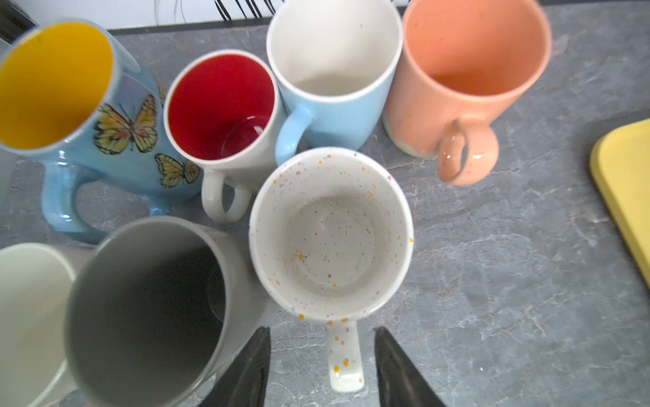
<question>If I'm looking through this camera, how far away is the speckled mug @ (330, 243)?</question>
<answer>0.215 m.</answer>
<question>Check whether the distance from the camera to the point at (495, 202) is below 0.1 m.</question>
<answer>No.</answer>
<question>Which one is closer to the lens, the point at (211, 316) or the point at (177, 227), in this image?</question>
<answer>The point at (177, 227).</answer>
<question>The point at (211, 316) and the cups @ (221, 105): distance?</question>
<answer>0.174 m.</answer>
<question>Please estimate how far the point at (495, 202) lies from the point at (133, 213).</question>
<answer>0.360 m.</answer>
<question>Distance of the cups @ (221, 105) from the lens?</question>
<answer>0.202 m.</answer>
<question>What's the camera depth reading for the point at (195, 121)?</question>
<answer>0.188 m.</answer>
<question>What's the straight distance from the speckled mug @ (330, 243) over to the point at (195, 121)?</question>
<answer>0.152 m.</answer>
